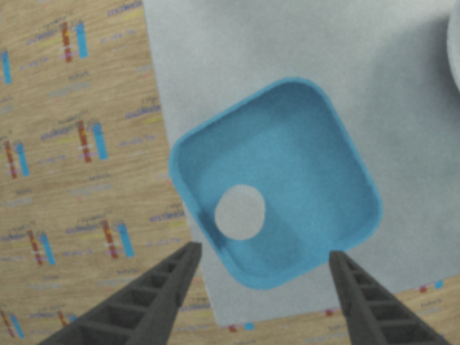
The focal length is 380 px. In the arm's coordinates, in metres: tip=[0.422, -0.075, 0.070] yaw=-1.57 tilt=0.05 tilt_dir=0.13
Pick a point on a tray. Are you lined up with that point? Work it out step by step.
Tray: pixel (288, 177)
Spot straight below the gripper: (269, 191)
Gap right in the image ~ 0.012 m
Gap up in the image ~ 0.011 m
Image right, in the arm's axes = (cos(yaw), sin(yaw)) = (cos(-1.57), sin(-1.57)) = (0.001, -1.000)
Image up, in the arm's axes = (-sin(yaw), cos(yaw)) = (1.000, 0.001)
Move = gap right * image right + gap up * image up = 0.012 * (0.001, -1.000) + 0.011 * (1.000, 0.001) = (0.011, -0.012) m
New position = tip + move = (0.422, -0.075) + (0.011, -0.012) = (0.433, -0.087) m
Length of the move = sqrt(0.011**2 + (-0.012)**2) = 0.016 m
Lined up (within 0.02 m)? 0.016 < 0.02, so yes
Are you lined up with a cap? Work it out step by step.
Cap: pixel (240, 212)
Spot straight below the gripper: (269, 191)
Gap right in the image ~ -0.017 m
Gap up in the image ~ -0.009 m
Image right, in the arm's axes = (cos(yaw), sin(yaw)) = (cos(-1.57), sin(-1.57)) = (0.001, -1.000)
Image up, in the arm's axes = (-sin(yaw), cos(yaw)) = (1.000, 0.001)
Move = gap right * image right + gap up * image up = -0.017 * (0.001, -1.000) + (-0.009) * (1.000, 0.001) = (-0.009, 0.017) m
New position = tip + move = (0.422, -0.075) + (-0.009, 0.017) = (0.413, -0.058) m
Length of the move = sqrt((-0.009)**2 + 0.017**2) = 0.019 m
Lined up (within 0.02 m)? 0.019 < 0.02, so yes
